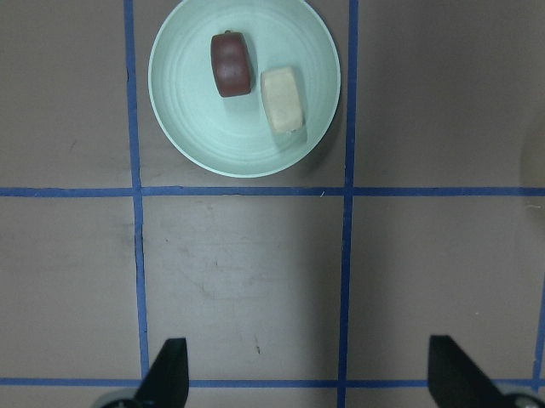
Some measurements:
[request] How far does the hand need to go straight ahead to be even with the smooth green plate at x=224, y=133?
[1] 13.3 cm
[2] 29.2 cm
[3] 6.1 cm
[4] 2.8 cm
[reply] 2
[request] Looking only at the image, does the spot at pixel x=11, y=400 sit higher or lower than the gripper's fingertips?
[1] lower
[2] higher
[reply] 1
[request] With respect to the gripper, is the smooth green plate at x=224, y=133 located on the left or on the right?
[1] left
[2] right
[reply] 1
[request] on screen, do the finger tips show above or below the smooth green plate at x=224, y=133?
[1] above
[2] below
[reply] 2
